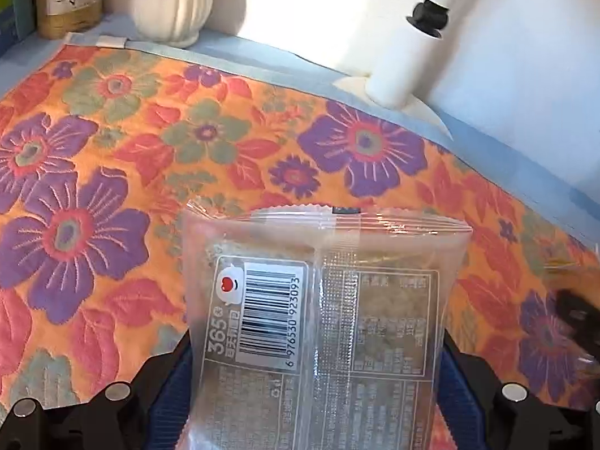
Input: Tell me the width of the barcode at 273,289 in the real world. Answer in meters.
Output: 0.016 m
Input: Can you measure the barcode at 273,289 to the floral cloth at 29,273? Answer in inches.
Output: 7.4 in
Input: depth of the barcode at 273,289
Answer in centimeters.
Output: 9.4 cm
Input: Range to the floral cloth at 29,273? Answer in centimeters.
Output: 16.9 cm
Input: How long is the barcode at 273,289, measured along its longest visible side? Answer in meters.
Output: 0.028 m
